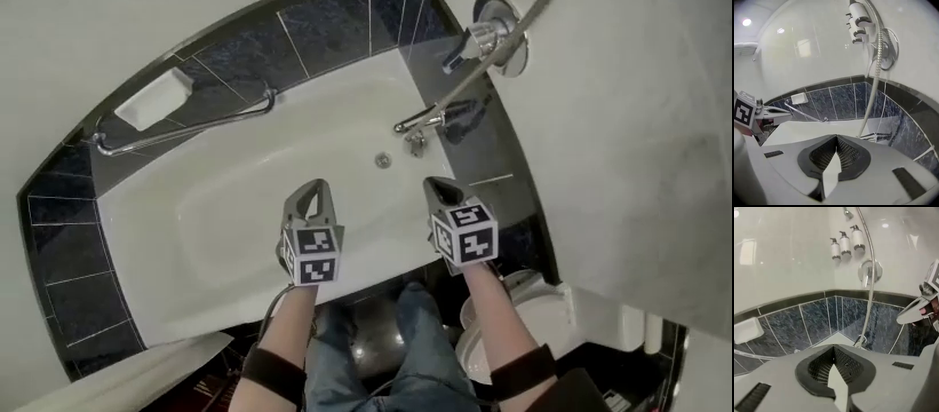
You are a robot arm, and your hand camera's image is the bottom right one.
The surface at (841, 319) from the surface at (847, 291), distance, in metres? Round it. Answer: Close to 0.30 m.
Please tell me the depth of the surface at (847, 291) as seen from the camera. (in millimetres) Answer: It's 501 mm away.
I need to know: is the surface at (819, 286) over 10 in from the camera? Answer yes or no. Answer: Yes
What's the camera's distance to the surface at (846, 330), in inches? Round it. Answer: I'd say 26 in.
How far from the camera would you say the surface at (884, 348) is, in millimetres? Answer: Estimated at 389 mm.
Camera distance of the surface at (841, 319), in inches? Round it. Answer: Its depth is about 27 in.
